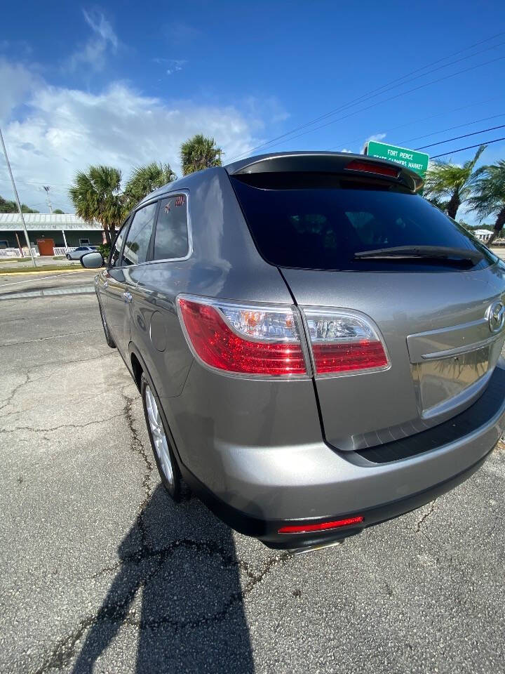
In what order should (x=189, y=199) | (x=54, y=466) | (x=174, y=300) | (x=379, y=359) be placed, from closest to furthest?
(x=379, y=359), (x=174, y=300), (x=189, y=199), (x=54, y=466)

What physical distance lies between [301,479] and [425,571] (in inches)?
40.9

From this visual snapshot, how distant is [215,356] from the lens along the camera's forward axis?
117 centimetres

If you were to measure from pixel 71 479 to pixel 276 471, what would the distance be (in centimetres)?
176

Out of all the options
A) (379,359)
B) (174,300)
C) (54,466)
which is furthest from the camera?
(54,466)

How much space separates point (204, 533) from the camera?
5.82ft

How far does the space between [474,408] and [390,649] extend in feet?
3.47

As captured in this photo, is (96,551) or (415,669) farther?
(96,551)

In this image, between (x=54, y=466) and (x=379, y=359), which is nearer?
(x=379, y=359)

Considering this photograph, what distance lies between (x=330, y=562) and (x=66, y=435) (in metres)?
2.22

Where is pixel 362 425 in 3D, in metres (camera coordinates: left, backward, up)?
(-0.40, -1.20, -0.33)

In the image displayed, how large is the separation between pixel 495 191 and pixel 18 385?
29812 mm

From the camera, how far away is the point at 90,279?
48.0 feet

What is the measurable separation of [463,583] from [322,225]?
5.79ft

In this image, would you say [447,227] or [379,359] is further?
[447,227]

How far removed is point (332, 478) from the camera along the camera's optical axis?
1130mm

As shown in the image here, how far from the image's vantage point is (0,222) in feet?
128

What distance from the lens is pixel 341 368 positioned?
1.12m

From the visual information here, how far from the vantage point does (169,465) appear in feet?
6.26

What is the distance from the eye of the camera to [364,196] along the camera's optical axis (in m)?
1.68

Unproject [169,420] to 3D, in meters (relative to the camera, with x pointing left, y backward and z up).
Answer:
(0.40, -1.57, -0.40)

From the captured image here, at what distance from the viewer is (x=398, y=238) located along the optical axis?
1534mm

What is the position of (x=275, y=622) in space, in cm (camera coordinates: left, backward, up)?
(-10, -137, -120)
